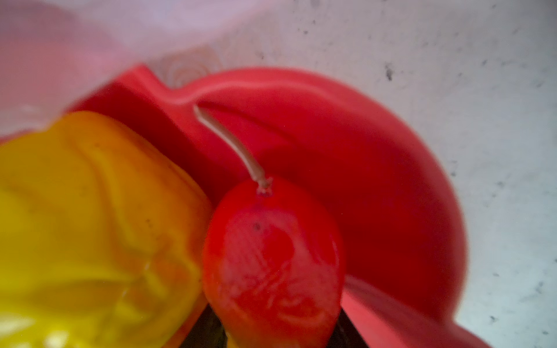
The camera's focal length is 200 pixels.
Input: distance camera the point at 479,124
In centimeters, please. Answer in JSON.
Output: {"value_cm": 8.1}
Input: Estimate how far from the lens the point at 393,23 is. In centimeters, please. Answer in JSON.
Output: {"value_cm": 7.5}
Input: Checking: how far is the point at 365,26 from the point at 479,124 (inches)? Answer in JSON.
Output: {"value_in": 2.4}
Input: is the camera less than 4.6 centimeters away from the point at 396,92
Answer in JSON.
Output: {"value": false}
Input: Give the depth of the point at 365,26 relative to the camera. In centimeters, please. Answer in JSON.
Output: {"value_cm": 7.6}
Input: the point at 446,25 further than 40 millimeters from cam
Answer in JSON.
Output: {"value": true}
